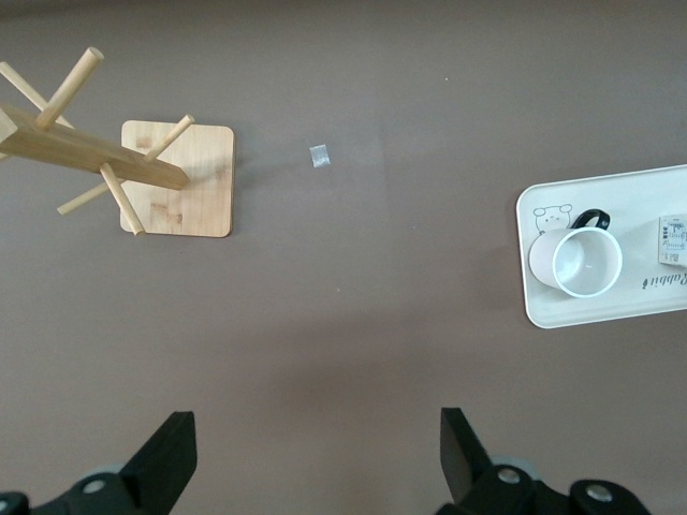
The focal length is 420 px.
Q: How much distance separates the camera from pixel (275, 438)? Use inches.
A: 25.5
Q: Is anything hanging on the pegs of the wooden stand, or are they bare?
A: The pegs that can be seen are bare.
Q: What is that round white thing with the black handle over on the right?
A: It is a white mug.
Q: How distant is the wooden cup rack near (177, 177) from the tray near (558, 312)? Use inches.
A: 23.3
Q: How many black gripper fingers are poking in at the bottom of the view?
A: There are two black gripper fingers.
